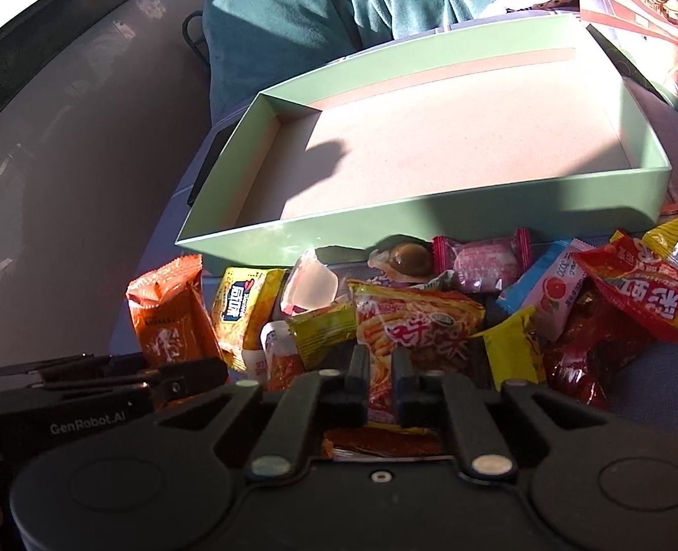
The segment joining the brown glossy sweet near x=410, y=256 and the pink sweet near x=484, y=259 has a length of 0.049 m.
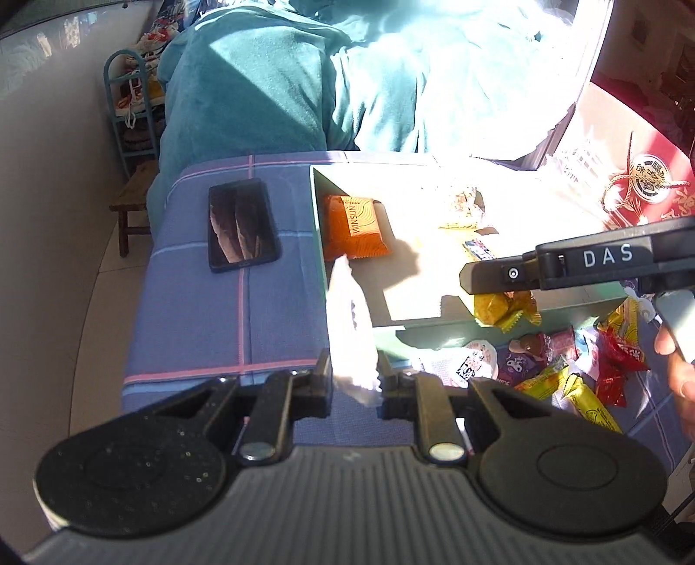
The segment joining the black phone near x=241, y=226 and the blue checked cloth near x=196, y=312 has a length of 0.123 m.
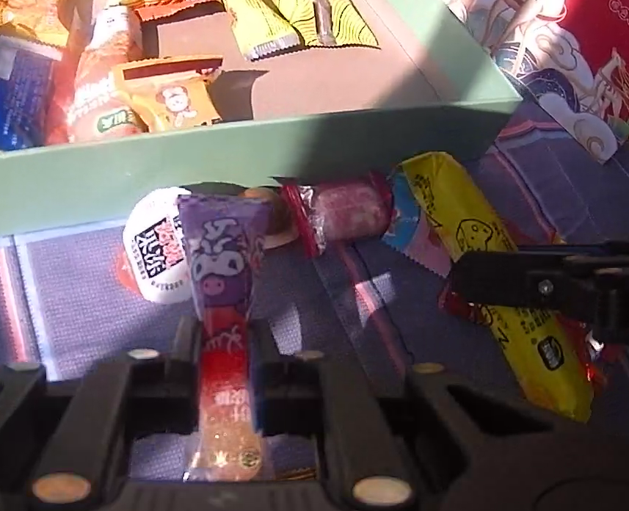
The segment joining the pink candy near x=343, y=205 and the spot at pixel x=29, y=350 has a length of 0.166 m.
